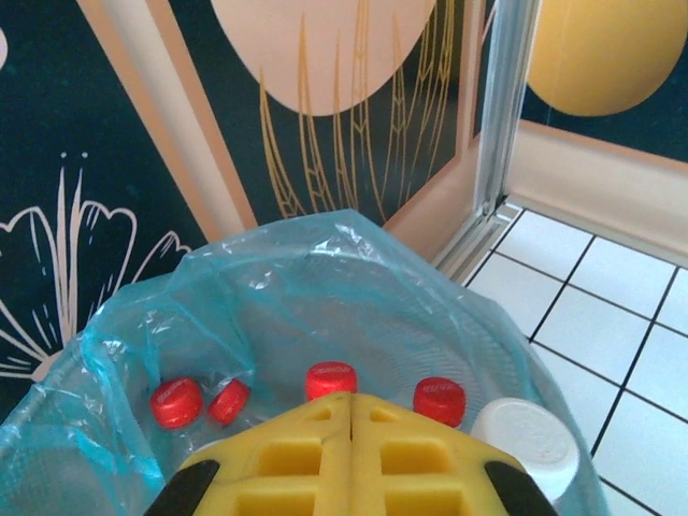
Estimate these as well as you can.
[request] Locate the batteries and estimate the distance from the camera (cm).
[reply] batteries not found
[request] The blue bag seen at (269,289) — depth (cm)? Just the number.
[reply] 26.7
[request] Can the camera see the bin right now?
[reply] yes
